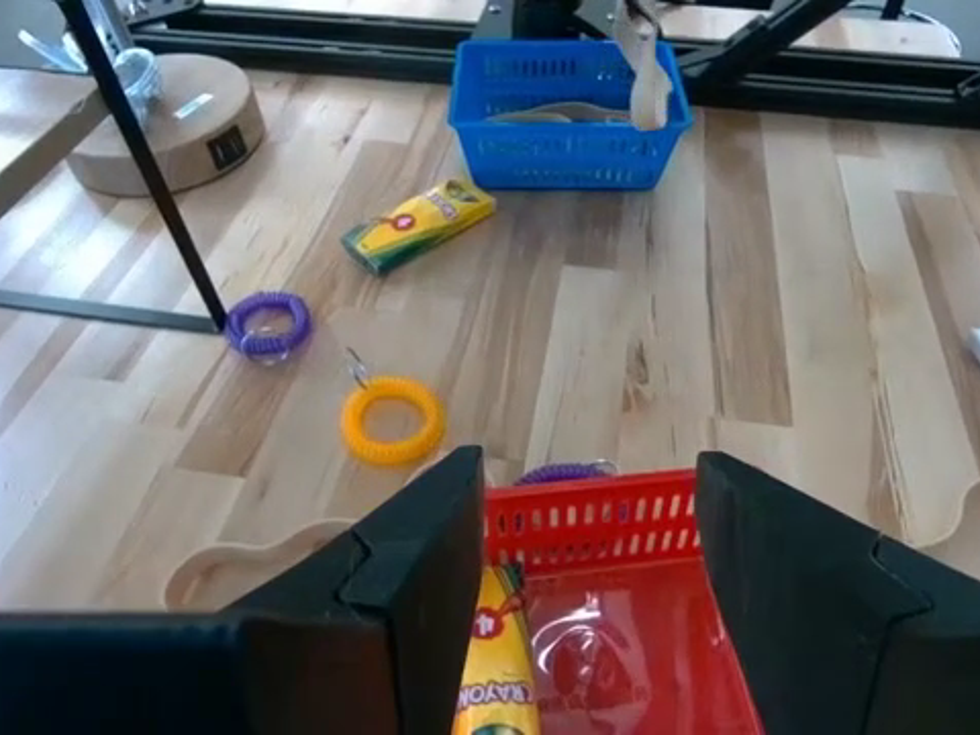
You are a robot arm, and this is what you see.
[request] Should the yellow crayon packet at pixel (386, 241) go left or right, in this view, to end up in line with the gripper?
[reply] right
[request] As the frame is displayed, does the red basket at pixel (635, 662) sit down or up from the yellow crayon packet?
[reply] down
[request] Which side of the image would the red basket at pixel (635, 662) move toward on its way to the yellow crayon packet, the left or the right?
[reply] left
